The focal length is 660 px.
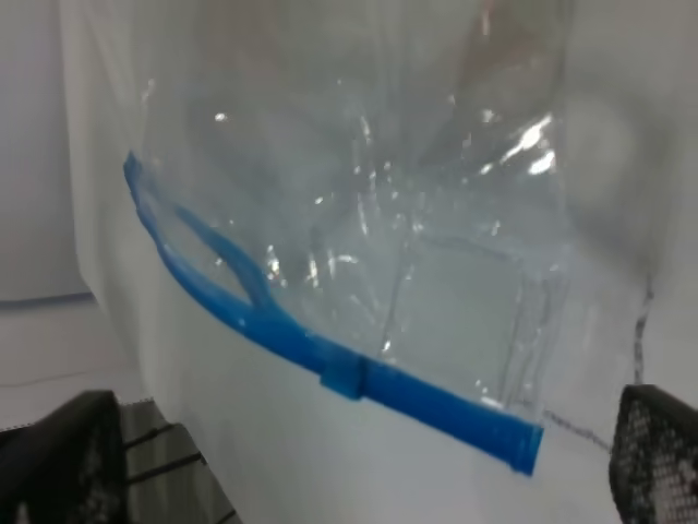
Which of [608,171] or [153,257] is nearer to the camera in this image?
[608,171]

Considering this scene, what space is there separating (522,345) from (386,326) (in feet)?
0.232

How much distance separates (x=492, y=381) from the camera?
0.714 feet

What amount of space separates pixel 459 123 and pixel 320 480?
20.1 centimetres

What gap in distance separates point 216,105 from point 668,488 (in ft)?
1.025

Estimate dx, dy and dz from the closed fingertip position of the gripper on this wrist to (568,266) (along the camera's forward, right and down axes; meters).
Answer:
(0.065, 0.058, -0.029)

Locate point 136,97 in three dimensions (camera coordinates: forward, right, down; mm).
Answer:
(479, -153, -118)

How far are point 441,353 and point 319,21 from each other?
0.465ft

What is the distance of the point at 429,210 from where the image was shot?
0.232 m

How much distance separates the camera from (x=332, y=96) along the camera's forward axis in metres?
0.271

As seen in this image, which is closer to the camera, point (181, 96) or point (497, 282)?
point (497, 282)

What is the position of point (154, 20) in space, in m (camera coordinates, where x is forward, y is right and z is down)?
(0.426, -0.125, -0.154)

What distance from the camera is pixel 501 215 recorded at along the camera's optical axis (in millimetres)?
204

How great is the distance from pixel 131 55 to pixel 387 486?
35.2cm

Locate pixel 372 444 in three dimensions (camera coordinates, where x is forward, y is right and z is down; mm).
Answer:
(287, 9, 78)

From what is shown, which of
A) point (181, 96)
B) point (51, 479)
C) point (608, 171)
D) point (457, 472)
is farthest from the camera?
point (181, 96)

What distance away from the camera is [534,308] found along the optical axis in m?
0.198

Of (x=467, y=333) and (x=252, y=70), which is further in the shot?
(x=252, y=70)

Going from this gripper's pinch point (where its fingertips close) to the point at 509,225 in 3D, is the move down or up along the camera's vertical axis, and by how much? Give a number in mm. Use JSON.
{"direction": "up", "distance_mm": 41}

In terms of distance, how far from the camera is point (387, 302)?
0.260 m

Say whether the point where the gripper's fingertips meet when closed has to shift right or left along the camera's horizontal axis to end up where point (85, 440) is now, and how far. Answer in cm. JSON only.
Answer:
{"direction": "left", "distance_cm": 4.6}

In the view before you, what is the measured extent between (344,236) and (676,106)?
0.490 feet

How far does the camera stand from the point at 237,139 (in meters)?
0.351

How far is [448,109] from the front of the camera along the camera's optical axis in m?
0.216

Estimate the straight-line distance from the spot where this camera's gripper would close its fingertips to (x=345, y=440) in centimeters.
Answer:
19.3

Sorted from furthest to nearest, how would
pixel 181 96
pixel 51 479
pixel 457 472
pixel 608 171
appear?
pixel 181 96 > pixel 457 472 > pixel 608 171 > pixel 51 479

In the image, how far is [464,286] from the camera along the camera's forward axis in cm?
22.3
